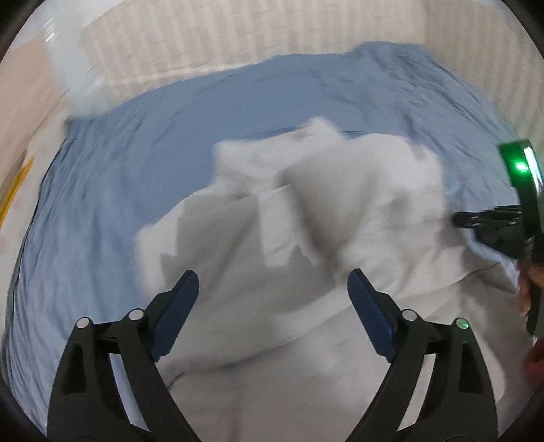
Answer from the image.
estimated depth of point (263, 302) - 0.21 meters.
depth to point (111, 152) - 0.55 meters.
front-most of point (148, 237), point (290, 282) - Point (290, 282).
